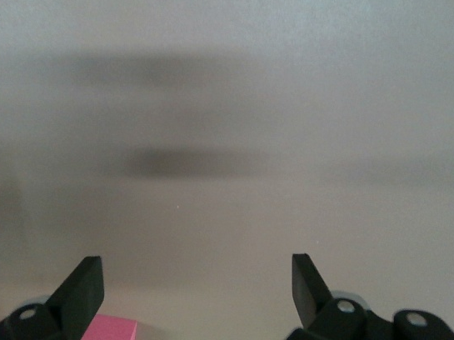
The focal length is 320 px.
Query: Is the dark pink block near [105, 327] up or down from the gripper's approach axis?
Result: Go down.
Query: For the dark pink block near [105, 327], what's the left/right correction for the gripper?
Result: Close to 5.1 inches left.
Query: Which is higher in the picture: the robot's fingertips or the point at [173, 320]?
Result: The robot's fingertips are higher in the picture.
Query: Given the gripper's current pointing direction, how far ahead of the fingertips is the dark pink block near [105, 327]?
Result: Looks like 8.4 inches.
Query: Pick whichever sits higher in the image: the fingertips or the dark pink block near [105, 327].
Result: The fingertips are higher in the image.
